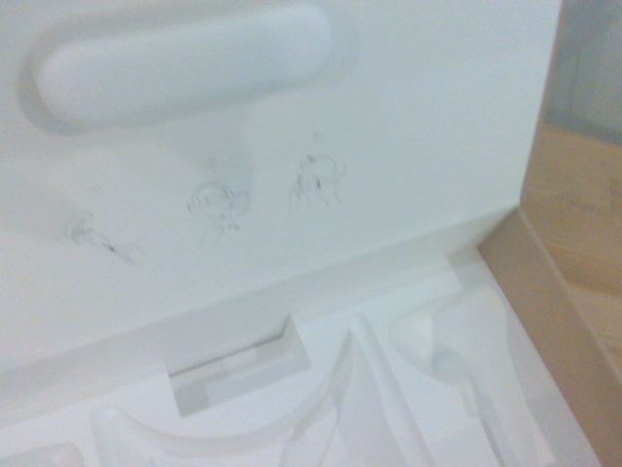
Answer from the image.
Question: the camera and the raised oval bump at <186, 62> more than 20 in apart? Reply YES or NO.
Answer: NO

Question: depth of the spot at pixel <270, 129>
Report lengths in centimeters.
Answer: 29.4 cm

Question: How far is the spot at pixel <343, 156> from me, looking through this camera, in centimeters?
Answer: 32.8 cm

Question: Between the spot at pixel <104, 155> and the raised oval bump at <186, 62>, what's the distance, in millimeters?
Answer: 59 mm

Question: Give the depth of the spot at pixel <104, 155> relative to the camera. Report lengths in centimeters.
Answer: 26.7 cm

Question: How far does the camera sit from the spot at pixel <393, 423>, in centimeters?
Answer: 43.2 cm

